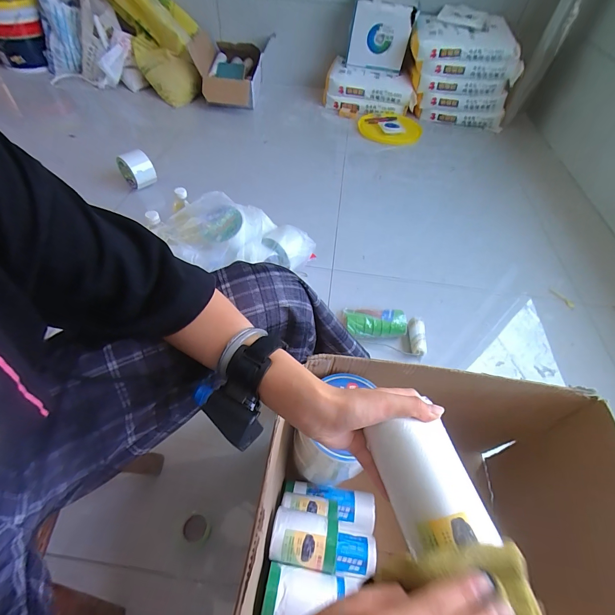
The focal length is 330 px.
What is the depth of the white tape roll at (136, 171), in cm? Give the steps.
Endpoints: (128, 152), (145, 187)
True size ~ 14.7 cm
Apparent size = sqrt((145 - 128)**2 + (187 - 152)**2) = 39 px
Distance = focal length * true size / apparent size = 330 * 14.7 / 39 = 124.4 cm
